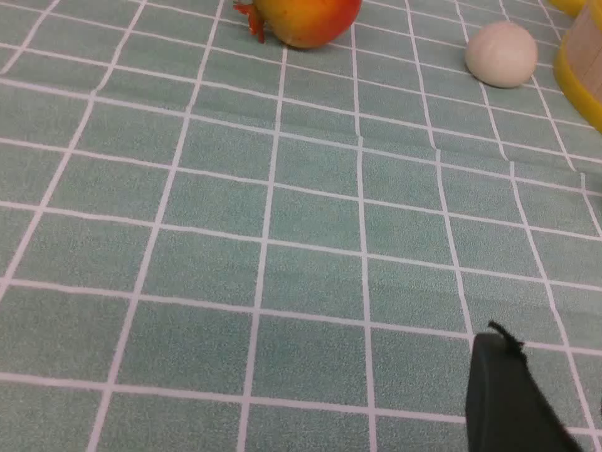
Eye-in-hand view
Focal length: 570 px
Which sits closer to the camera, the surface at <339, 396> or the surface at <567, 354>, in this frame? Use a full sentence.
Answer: When the surface at <339, 396> and the surface at <567, 354> are compared by distance to the camera, the closer is the surface at <339, 396>.
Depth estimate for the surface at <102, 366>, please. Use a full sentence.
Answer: In camera coordinates, the surface at <102, 366> has a depth of 21 cm.
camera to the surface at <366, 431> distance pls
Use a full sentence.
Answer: The surface at <366, 431> lies at roughly 21 cm from the camera.
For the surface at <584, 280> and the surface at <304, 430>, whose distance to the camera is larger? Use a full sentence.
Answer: For the surface at <584, 280> versus the surface at <304, 430>, the deeper object is the surface at <584, 280>.
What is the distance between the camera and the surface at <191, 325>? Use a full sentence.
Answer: The z-distance from the camera to the surface at <191, 325> is 22 cm.
